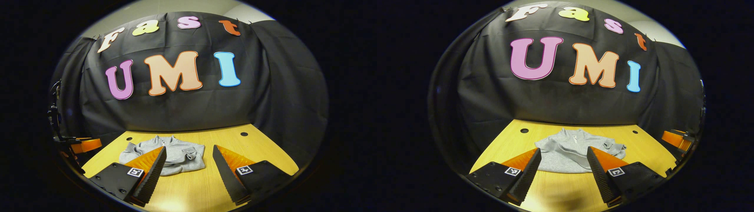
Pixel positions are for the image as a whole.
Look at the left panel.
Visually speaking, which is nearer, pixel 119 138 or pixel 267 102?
pixel 119 138

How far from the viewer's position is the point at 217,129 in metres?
0.66

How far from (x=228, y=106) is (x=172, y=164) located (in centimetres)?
53.8

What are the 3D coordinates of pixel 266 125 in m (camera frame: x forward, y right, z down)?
(0.701, 0.781, 0.192)

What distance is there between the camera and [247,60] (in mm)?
582

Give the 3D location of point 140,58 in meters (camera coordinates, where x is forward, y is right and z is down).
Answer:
(0.511, -0.339, -0.400)

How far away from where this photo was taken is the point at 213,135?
0.60 meters

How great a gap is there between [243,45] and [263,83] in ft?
1.43

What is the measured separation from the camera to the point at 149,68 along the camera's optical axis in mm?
541

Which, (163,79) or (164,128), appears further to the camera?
(164,128)

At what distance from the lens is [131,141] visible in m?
0.54

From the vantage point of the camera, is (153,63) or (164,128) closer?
(153,63)

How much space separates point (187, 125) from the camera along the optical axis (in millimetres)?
657

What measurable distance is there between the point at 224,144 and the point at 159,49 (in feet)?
2.69

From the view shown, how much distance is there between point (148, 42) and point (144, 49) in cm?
7.6

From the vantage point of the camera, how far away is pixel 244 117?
0.66 metres

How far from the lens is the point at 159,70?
21.86 inches
